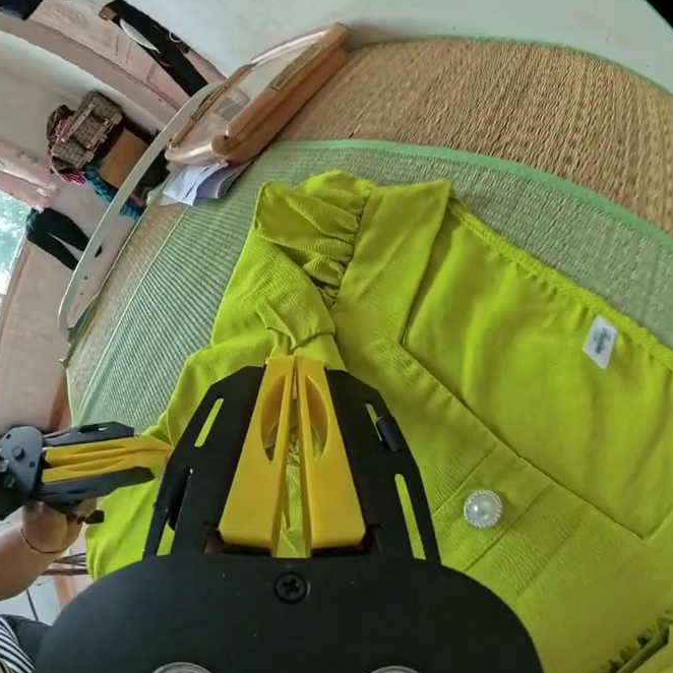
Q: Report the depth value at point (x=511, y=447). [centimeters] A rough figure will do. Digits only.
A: 25
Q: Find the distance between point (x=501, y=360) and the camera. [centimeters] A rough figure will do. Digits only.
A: 28
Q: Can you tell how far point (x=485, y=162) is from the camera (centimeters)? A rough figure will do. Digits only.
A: 37
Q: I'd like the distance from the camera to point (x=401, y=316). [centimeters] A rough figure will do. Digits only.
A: 34
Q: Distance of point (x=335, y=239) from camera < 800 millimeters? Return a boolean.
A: true
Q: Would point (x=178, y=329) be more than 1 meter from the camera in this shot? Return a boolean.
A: false
